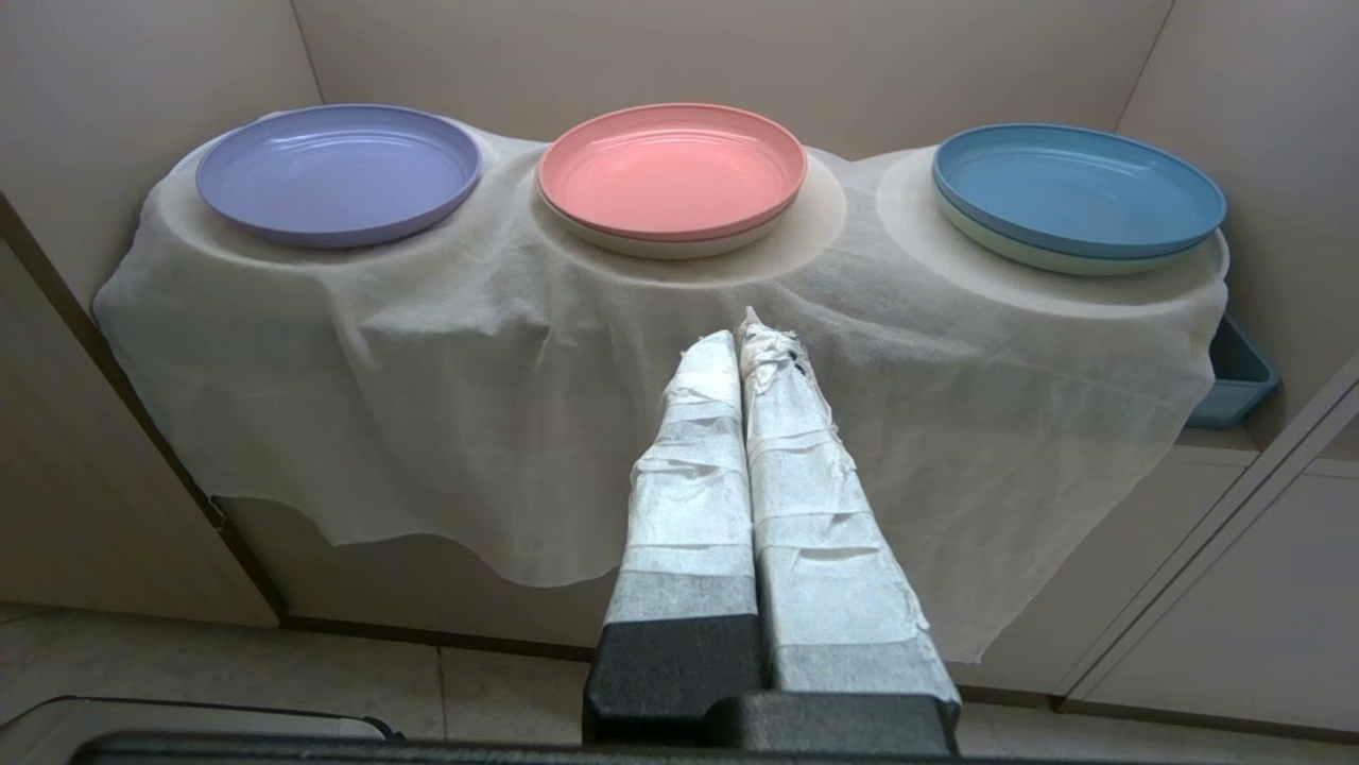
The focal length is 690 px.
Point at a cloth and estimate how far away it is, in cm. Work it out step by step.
Pixel: (408, 386)
Edge pixels: (123, 260), (1169, 445)
Span in pixels = √((1169 - 123)² + (445 - 260)²) = 1062 px
True span ≈ 73.3 cm
Distance from the camera = focal length · true span / span in pixels = 690 · 73.3 / 1062 = 47.6 cm
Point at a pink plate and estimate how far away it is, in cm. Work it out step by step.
Pixel: (667, 171)
Edge pixels: (538, 172), (805, 172)
Span in pixels = 805 - 538 = 267 px
True span ≈ 19.7 cm
Distance from the camera = focal length · true span / span in pixels = 690 · 19.7 / 267 = 50.9 cm
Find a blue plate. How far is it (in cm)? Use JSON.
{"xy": [1073, 189], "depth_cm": 53.7}
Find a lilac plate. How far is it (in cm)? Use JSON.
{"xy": [337, 176], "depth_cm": 53.1}
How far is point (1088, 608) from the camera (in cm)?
62.4
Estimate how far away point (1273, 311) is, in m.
0.467
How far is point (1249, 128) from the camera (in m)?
0.500
